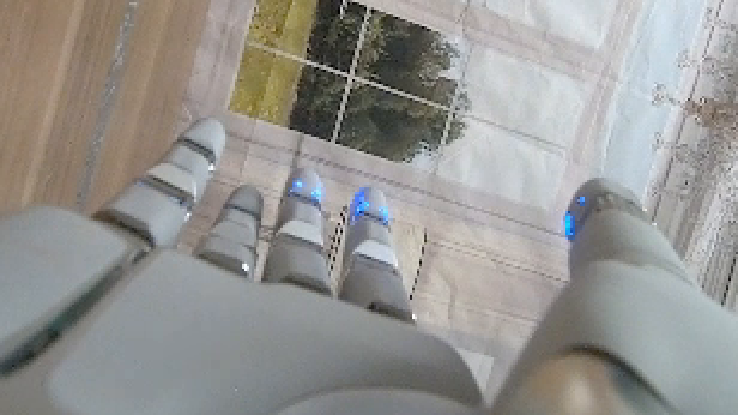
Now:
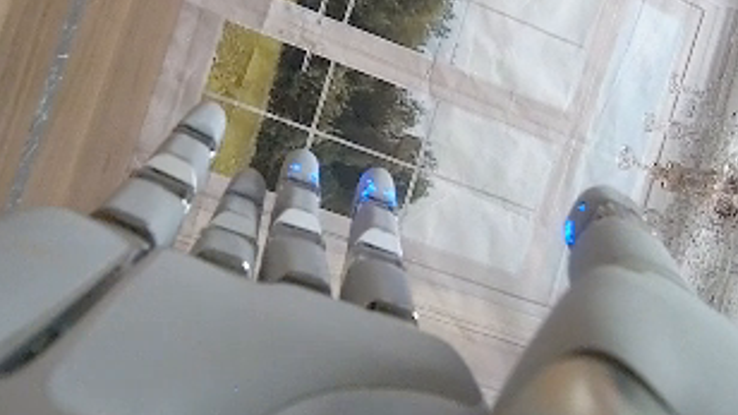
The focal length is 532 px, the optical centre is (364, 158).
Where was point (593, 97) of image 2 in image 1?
[626, 34]
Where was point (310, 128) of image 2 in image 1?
[348, 73]
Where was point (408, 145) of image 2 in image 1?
[443, 87]
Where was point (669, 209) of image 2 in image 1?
[701, 145]
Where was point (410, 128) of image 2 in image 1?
[445, 71]
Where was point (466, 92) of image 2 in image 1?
[499, 34]
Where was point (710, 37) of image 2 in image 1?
out of view
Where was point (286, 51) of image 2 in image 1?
out of view
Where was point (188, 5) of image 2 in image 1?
out of view
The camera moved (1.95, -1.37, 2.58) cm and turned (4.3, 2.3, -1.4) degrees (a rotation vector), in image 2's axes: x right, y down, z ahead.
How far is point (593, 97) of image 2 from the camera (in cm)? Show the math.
Same point in image 1: (626, 34)
Lens distortion: small, but non-square pixels can throw off triangulation
Depth by eye ≈ 65.9 cm
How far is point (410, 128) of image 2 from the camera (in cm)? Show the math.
Same point in image 1: (445, 71)
Lens distortion: small
With the camera's turn undone = (445, 71) rotated by (-4.3, -2.3, 1.4) degrees = (424, 114)
Shift in x = 424 - 410 = 14 px
Pixels from centre = 424 - 364 = 60 px
Depth = (focal length × move right - pixels from centre × move ahead) / shift = (532 × 1.95 - 60 × 2.58) / 14 = (1037.4 - 154.8) / 14 = 882.6 / 14 = 63.0 cm
